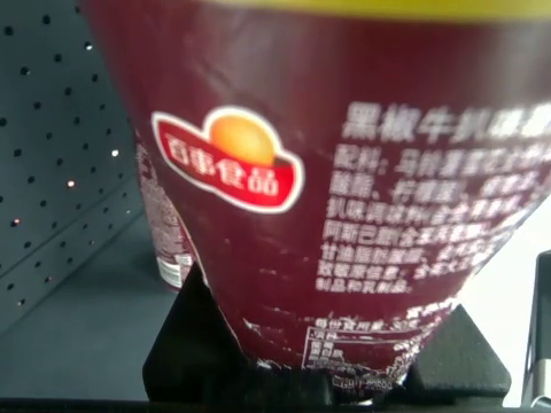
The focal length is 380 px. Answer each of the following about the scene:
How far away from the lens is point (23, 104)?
0.786 ft

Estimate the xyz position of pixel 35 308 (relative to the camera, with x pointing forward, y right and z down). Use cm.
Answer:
(31.2, -20.4, 8.6)

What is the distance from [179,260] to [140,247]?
0.090 metres

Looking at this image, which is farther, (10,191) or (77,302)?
(77,302)

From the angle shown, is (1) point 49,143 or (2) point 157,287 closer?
(1) point 49,143

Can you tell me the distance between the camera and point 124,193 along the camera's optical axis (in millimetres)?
365

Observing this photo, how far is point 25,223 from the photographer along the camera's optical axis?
0.278 m

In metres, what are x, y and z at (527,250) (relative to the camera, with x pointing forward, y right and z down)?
(0.605, 0.408, 0.072)

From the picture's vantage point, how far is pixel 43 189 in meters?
0.280

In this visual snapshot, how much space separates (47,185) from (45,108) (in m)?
0.060

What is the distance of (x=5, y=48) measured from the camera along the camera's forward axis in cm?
21.7

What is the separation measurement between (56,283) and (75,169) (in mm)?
107

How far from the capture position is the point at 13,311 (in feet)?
0.969

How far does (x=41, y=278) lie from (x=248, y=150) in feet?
1.106

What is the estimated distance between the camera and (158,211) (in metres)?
0.266

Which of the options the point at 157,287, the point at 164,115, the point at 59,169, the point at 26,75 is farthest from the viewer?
the point at 157,287

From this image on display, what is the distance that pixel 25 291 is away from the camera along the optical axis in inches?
11.78

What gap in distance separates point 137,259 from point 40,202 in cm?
10.5

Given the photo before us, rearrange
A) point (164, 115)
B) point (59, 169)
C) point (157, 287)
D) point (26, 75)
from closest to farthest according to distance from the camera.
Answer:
point (164, 115)
point (26, 75)
point (59, 169)
point (157, 287)

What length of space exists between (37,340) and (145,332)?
0.083m

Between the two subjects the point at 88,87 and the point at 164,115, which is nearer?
the point at 164,115

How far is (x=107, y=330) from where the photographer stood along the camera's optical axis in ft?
1.018

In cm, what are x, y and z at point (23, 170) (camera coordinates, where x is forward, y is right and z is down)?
(25.9, -17.6, -2.5)
